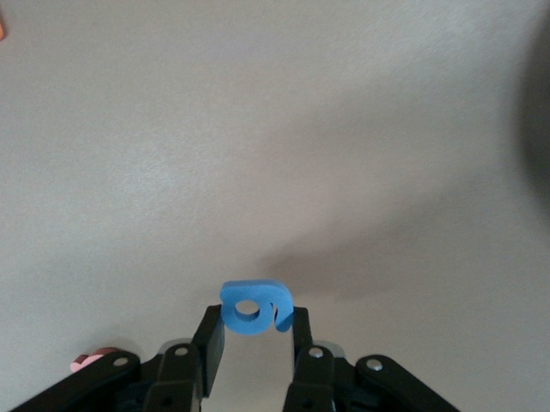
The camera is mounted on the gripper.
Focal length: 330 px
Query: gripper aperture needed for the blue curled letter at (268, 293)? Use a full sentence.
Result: The estimated width of the blue curled letter at (268, 293) is 32 mm.
